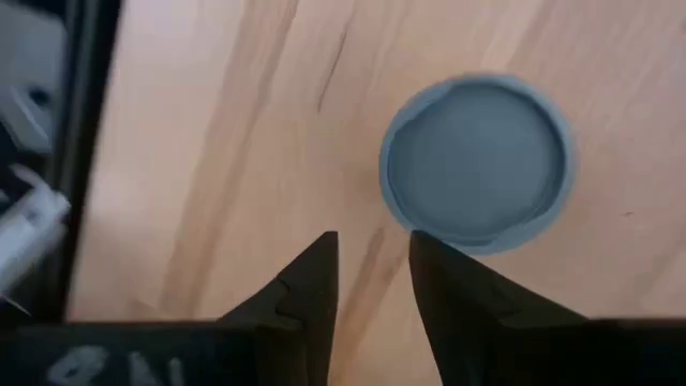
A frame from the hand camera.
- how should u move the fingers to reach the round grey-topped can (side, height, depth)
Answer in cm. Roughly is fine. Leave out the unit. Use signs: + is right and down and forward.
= [4, -3, 2]
